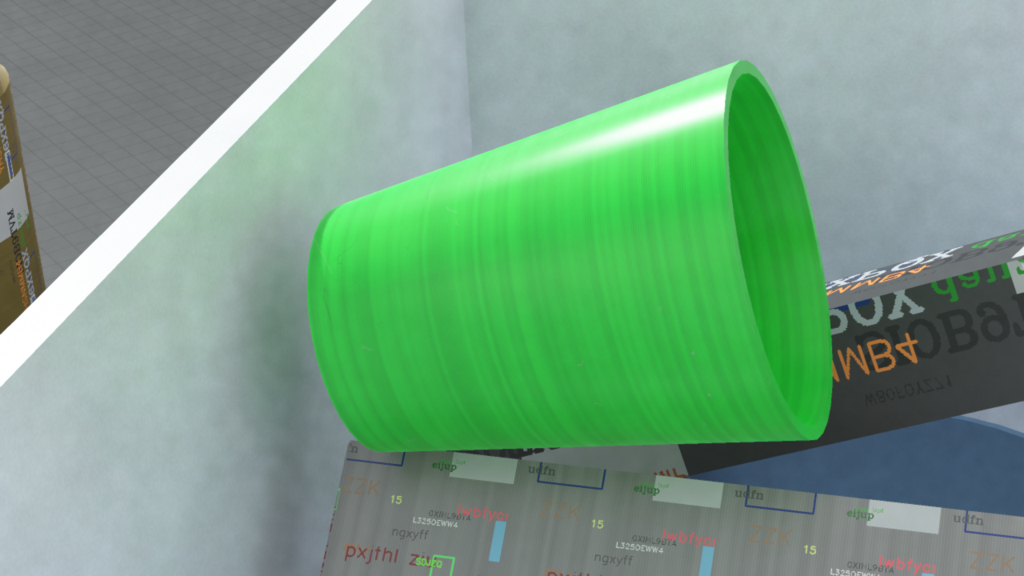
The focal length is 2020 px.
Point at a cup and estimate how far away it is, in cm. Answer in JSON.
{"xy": [586, 286], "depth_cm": 43.2}
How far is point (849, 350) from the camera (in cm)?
52.0
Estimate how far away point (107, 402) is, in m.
0.41
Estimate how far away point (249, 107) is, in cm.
48.2
